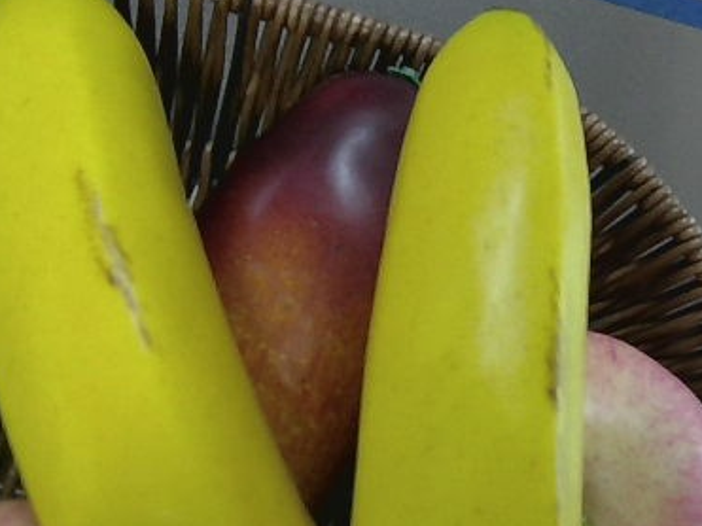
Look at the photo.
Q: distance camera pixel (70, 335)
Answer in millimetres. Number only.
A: 152
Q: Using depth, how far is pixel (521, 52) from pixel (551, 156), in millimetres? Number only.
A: 26
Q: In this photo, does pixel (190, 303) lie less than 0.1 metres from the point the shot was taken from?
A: No.
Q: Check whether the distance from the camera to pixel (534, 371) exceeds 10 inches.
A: No.
